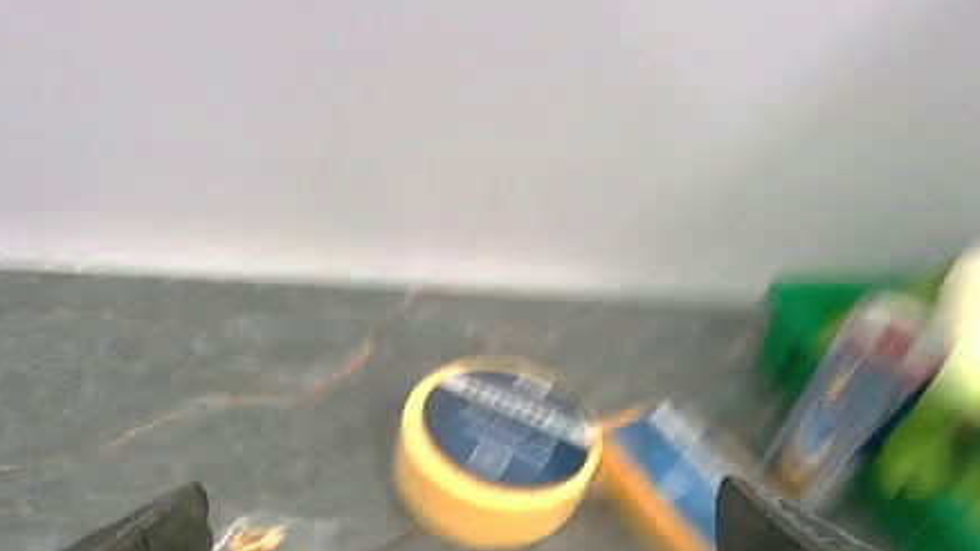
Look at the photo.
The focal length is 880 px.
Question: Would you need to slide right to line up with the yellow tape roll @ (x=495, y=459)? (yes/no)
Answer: yes

